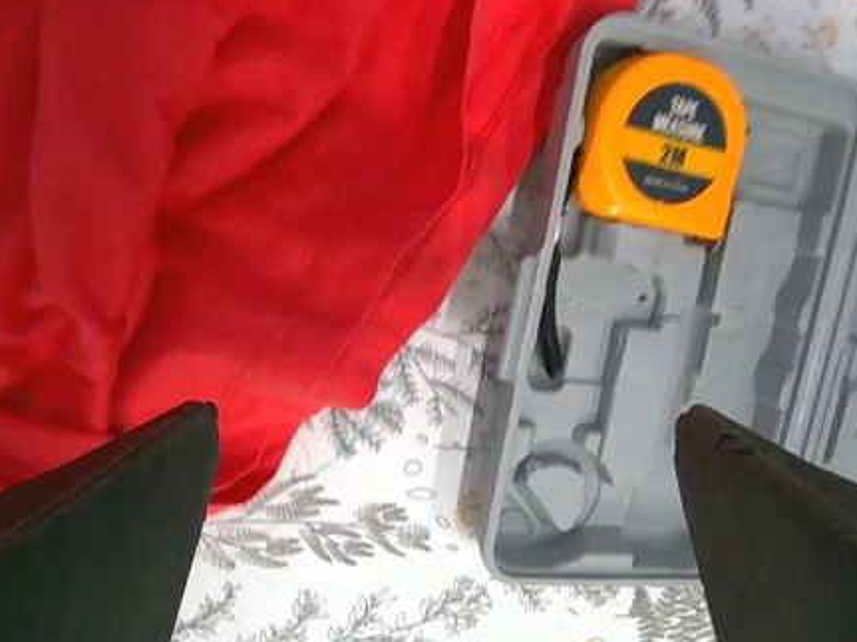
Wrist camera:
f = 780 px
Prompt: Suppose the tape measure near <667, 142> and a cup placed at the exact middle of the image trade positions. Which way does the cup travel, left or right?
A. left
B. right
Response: B.

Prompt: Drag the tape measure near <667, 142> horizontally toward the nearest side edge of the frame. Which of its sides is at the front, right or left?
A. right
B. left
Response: A.

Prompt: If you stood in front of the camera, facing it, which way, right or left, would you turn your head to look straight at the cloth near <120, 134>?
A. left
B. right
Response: B.

